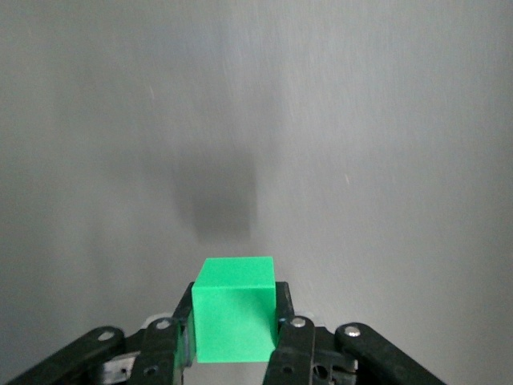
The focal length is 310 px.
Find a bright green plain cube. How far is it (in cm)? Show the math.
Pixel: (234, 289)
Edge pixels: (233, 258), (235, 362)
Size in the image = sqrt((235 - 233)**2 + (362 - 258)**2) = 104 px
True size ~ 4.6 cm
Distance = focal length * true size / size in the image = 310 * 4.6 / 104 = 13.7 cm
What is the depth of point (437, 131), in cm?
20.1
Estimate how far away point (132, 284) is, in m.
0.210
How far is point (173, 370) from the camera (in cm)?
8.7
